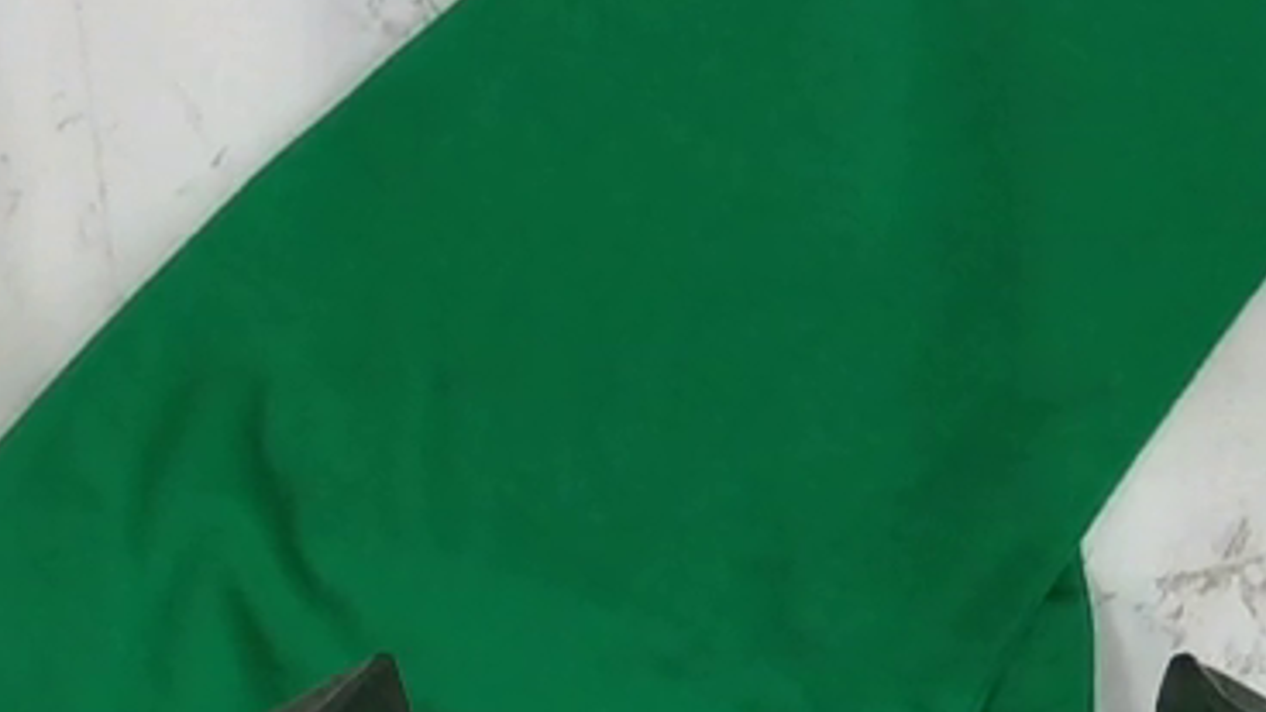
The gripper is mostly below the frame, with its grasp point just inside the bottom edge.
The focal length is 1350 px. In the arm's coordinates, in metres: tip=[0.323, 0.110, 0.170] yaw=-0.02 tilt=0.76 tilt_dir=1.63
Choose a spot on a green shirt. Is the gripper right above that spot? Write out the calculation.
Green shirt: pixel (700, 373)
Where the gripper would land: (835, 530)
Gap right in the image: about -0.031 m
Gap up in the image: about 0.036 m
Image right, in the arm's axes = (cos(yaw), sin(yaw)) = (cos(-0.02), sin(-0.02)) = (1.000, -0.020)
Image up, in the arm's axes = (-sin(yaw), cos(yaw)) = (0.020, 1.000)
Move = gap right * image right + gap up * image up = -0.031 * (1.000, -0.020) + 0.036 * (0.020, 1.000) = (-0.030, 0.037) m
Target = tip + move = (0.323, 0.110) + (-0.030, 0.037) = (0.293, 0.147) m
Distance to move = sqrt((-0.030)^2 + 0.037^2) = 0.048 m
Lined up (within 0.02 m)? 0.048 >= 0.02, so no
